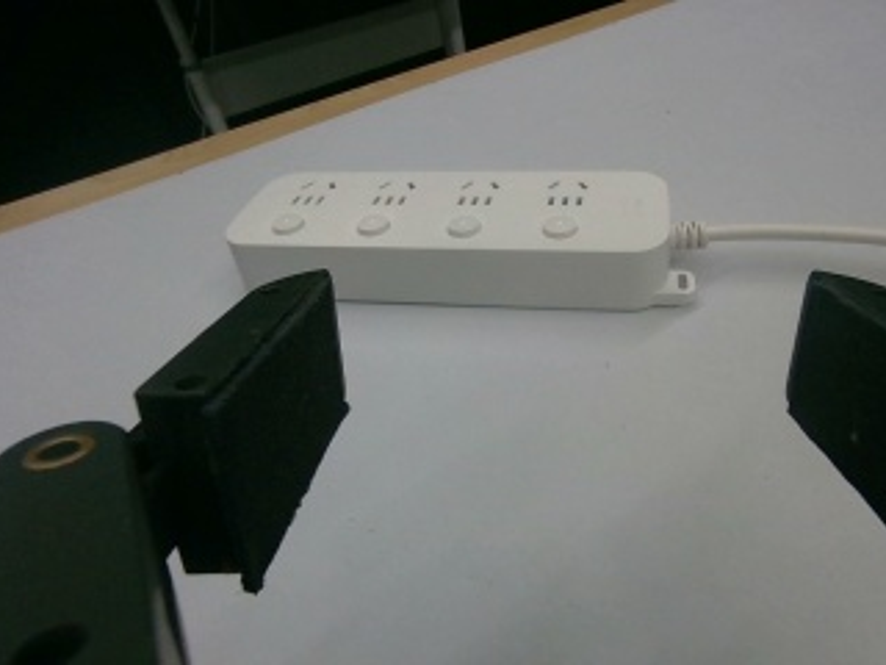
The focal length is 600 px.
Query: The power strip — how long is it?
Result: 19.2 cm
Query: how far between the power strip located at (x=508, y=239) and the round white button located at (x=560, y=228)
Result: 2.3 cm
